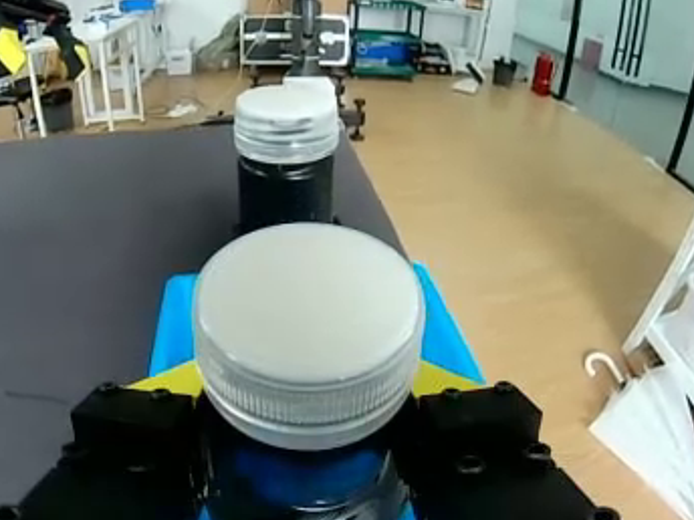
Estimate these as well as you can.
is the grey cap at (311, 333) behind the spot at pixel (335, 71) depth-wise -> no
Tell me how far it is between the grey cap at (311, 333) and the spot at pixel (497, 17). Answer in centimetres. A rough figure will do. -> 503 cm
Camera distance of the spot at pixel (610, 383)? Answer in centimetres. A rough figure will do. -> 119 cm
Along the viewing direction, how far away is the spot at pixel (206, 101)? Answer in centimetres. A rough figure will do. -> 286 cm
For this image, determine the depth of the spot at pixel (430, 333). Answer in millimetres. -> 257 mm
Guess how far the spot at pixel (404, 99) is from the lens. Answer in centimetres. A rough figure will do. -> 316 cm
